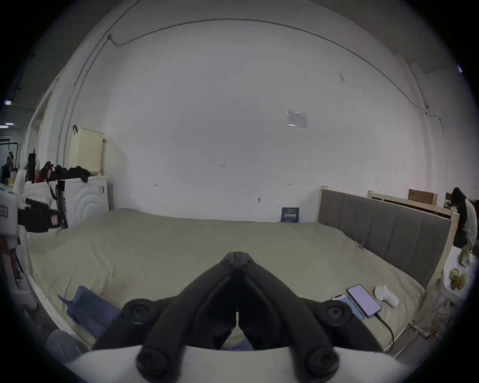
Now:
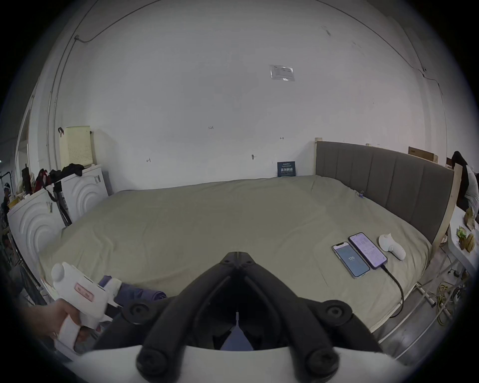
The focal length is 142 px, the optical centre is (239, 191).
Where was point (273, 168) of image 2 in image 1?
[277, 213]
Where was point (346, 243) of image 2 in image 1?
[344, 295]
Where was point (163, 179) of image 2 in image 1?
[167, 206]
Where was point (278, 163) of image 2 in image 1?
[283, 208]
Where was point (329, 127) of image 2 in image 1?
[335, 175]
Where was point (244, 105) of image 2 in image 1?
[257, 147]
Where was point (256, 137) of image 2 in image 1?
[265, 180]
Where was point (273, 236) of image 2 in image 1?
hidden
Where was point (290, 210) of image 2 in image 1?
[293, 260]
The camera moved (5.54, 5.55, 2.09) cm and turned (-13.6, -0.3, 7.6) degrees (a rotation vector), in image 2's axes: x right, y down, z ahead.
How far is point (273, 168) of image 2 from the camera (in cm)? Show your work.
Same point in image 1: (277, 213)
Lens distortion: small
Without the rotation = (277, 213) rotated by (13.6, 0.3, -7.6) degrees = (278, 174)
Disparity in y = 174 - 168 = 6 px, too small to triangulate
Depth ≈ 126.5 cm
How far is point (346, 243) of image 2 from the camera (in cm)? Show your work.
Same point in image 1: (344, 295)
Lens distortion: too large to triangulate
Depth ≈ 37.3 cm
